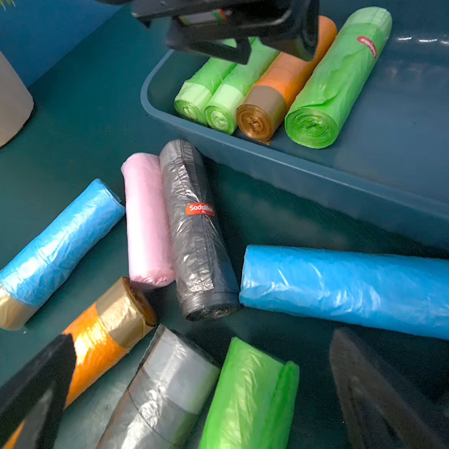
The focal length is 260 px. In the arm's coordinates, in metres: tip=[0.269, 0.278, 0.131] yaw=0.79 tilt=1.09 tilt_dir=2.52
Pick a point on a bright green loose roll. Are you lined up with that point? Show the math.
Bright green loose roll: at (246, 398)
Where the gripper would land, going straight down: (237, 375)
Error right in the picture: about 0.003 m
Error up in the picture: about -0.011 m
Picture right, in the arm's axes = (cos(yaw), sin(yaw)) = (cos(0.79), sin(0.79)) = (0.704, 0.710)
Picture up, in the arm's axes = (-sin(yaw), cos(yaw)) = (-0.710, 0.704)
Move = error right * picture right + error up * picture up = 0.003 * (0.704, 0.710) + (-0.011) * (-0.710, 0.704) = (0.010, -0.006) m
Target = tip + move = (0.269, 0.278) + (0.010, -0.006) = (0.279, 0.272) m
Distance to move = sqrt(0.010^2 + (-0.006)^2) = 0.012 m
Lined up (within 0.02 m)? 0.012 < 0.02, so yes
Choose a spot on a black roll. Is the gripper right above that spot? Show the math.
Black roll: at (196, 232)
Where the gripper would land, going straight down: (237, 375)
Error right in the picture: about -0.024 m
Error up in the picture: about 0.092 m
Picture right, in the arm's axes = (cos(yaw), sin(yaw)) = (cos(0.79), sin(0.79)) = (0.704, 0.710)
Picture up, in the arm's axes = (-sin(yaw), cos(yaw)) = (-0.710, 0.704)
Move = error right * picture right + error up * picture up = -0.024 * (0.704, 0.710) + 0.092 * (-0.710, 0.704) = (-0.082, 0.048) m
Target = tip + move = (0.269, 0.278) + (-0.082, 0.048) = (0.187, 0.326) m
Distance to move = sqrt((-0.082)^2 + 0.048^2) = 0.095 m
Lined up (within 0.02 m)? 0.095 >= 0.02, so no
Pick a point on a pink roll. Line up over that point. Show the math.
Pink roll: at (147, 220)
Where the gripper would land, going straight down: (237, 375)
Error right in the picture: about -0.073 m
Error up in the picture: about 0.115 m
Picture right, in the arm's axes = (cos(yaw), sin(yaw)) = (cos(0.79), sin(0.79)) = (0.704, 0.710)
Picture up, in the arm's axes = (-sin(yaw), cos(yaw)) = (-0.710, 0.704)
Move = error right * picture right + error up * picture up = -0.073 * (0.704, 0.710) + 0.115 * (-0.710, 0.704) = (-0.133, 0.029) m
Target = tip + move = (0.269, 0.278) + (-0.133, 0.029) = (0.136, 0.307) m
Distance to move = sqrt((-0.133)^2 + 0.029^2) = 0.136 m
Lined up already (within 0.02 m)? 0.136 >= 0.02, so no
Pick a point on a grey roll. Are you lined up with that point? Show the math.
Grey roll: at (165, 390)
Where the gripper would land, going straight down: (237, 375)
Error right in the picture: about -0.045 m
Error up in the picture: about -0.007 m
Picture right, in the arm's axes = (cos(yaw), sin(yaw)) = (cos(0.79), sin(0.79)) = (0.704, 0.710)
Picture up, in the arm's axes = (-sin(yaw), cos(yaw)) = (-0.710, 0.704)
Move = error right * picture right + error up * picture up = -0.045 * (0.704, 0.710) + (-0.007) * (-0.710, 0.704) = (-0.027, -0.037) m
Target = tip + move = (0.269, 0.278) + (-0.027, -0.037) = (0.242, 0.241) m
Distance to move = sqrt((-0.027)^2 + (-0.037)^2) = 0.046 m
Lined up (within 0.02 m)? 0.046 >= 0.02, so no
